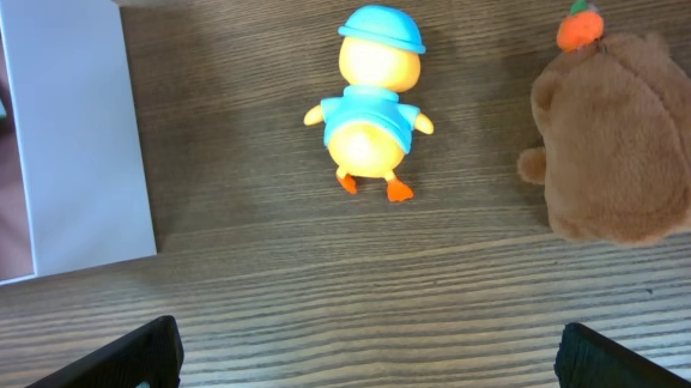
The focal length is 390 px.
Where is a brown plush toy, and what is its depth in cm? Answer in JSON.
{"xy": [636, 165], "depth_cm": 17.2}
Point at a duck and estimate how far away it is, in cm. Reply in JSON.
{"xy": [373, 122], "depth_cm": 21.8}
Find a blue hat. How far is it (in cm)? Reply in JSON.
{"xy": [377, 23], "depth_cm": 22.4}
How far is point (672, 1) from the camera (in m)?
0.248
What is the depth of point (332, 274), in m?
0.267
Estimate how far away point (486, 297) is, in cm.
25.6
